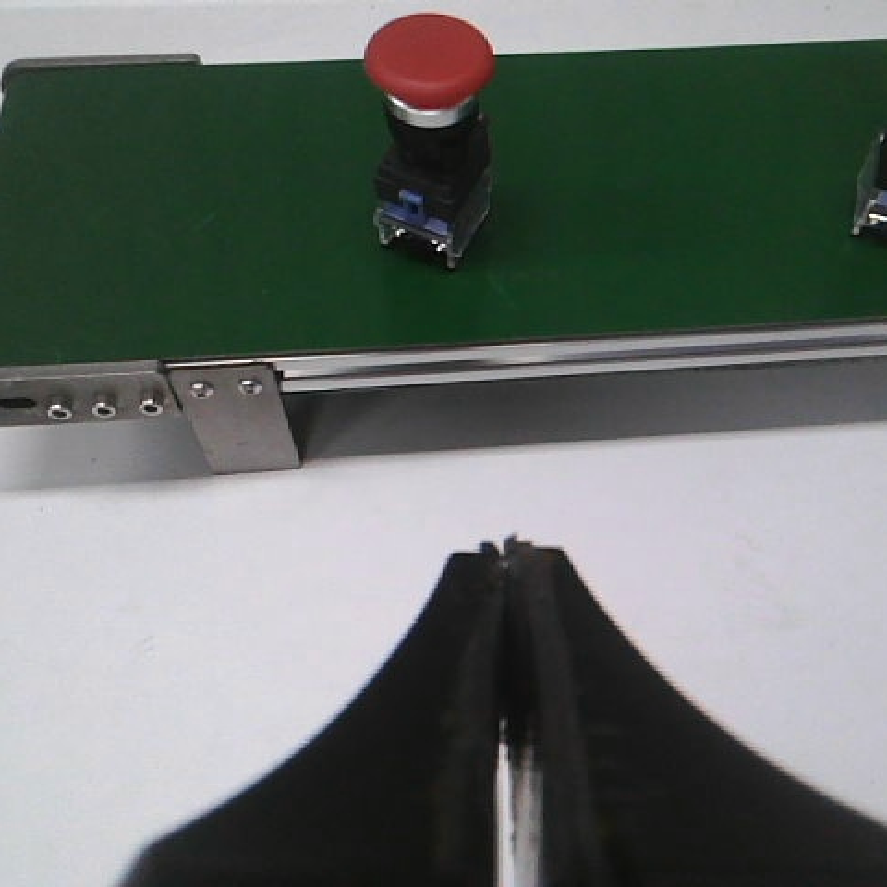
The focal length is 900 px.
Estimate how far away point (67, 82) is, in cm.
36.4
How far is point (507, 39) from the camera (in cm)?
49.8
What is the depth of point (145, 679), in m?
0.31
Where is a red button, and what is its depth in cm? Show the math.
Position in the image: (431, 60)
Endpoints: (366, 60), (494, 60)
Size in the image = 494 − 366 = 128 px
Real size ≈ 3.8 cm
Depth = focal length × real size ÷ size in the image = 900 × 3.8 ÷ 128 = 26.7 cm
